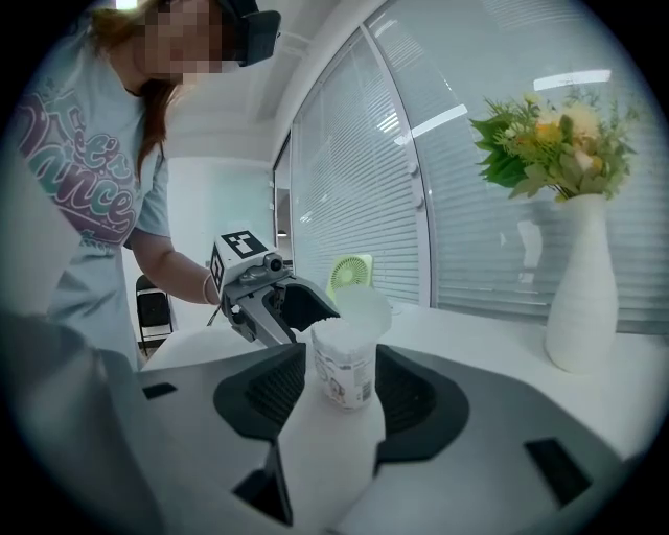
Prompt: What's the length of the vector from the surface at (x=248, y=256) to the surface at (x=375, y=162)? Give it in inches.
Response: 21.5 in

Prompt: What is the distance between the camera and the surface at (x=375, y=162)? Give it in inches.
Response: 19.8 in

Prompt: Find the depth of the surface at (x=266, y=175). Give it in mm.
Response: 1961 mm

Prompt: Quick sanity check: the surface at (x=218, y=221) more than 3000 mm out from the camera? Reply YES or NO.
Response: NO

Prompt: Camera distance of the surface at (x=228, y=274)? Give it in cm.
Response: 17.1 cm

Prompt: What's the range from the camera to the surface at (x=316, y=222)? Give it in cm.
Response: 93.6 cm

